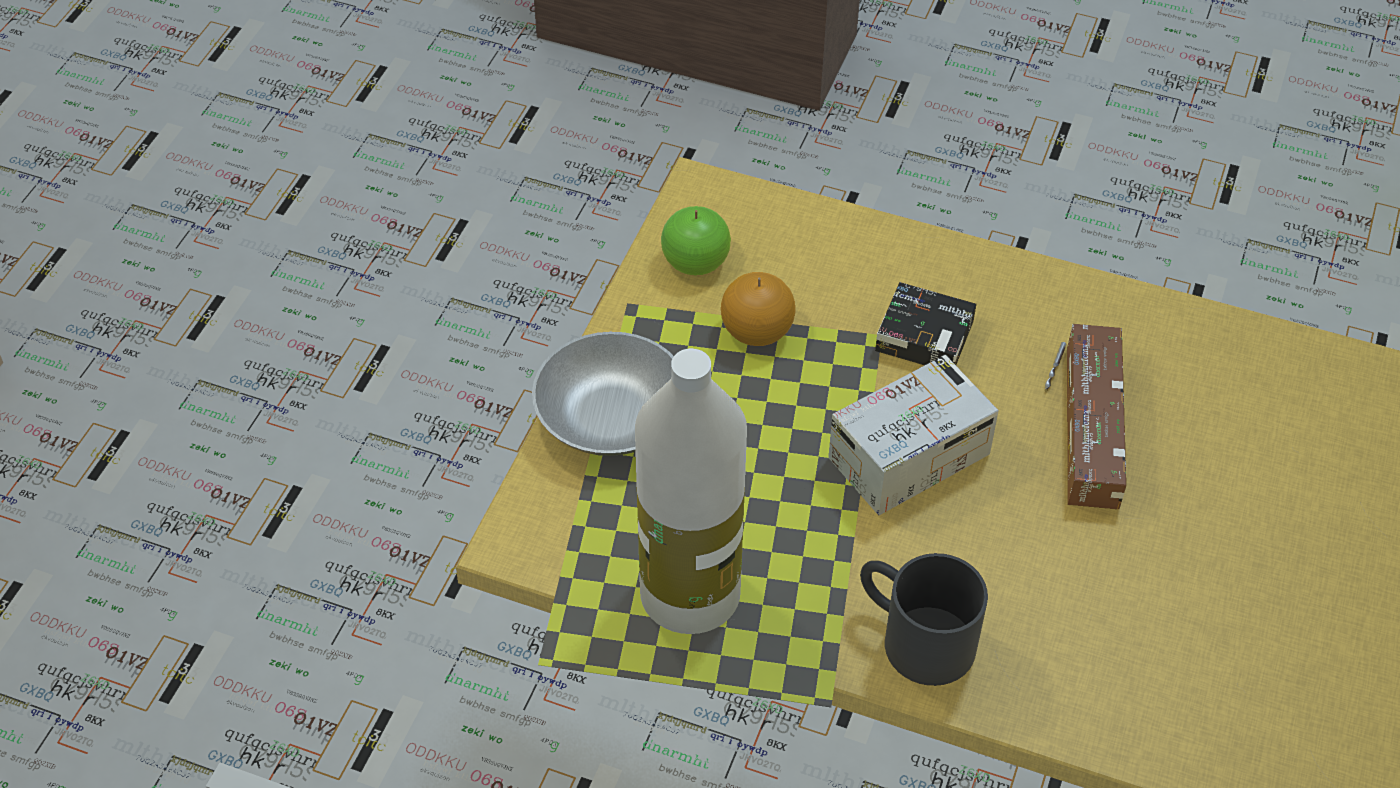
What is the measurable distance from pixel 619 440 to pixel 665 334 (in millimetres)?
139

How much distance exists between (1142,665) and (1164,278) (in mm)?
1521

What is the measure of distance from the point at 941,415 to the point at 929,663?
24.1 centimetres

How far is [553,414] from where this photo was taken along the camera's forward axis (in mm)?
1833

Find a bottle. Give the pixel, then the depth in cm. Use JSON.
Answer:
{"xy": [690, 498], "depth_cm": 154.6}

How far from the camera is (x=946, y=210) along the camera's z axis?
125.85 inches

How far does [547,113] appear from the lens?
10.937 feet

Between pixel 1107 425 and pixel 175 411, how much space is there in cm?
160.9

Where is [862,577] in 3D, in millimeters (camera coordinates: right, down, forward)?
(139, 157, 1686)

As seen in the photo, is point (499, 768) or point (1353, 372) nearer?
point (1353, 372)

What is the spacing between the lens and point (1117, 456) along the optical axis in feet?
5.832

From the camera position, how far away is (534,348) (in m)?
3.008

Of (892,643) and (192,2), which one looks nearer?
(892,643)

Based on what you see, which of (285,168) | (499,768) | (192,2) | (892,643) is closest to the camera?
(892,643)

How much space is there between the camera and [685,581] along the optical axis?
1638mm

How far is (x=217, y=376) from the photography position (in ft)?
9.742

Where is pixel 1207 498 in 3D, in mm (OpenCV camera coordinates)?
(461, 95, 1796)

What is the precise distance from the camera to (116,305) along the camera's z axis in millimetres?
3057
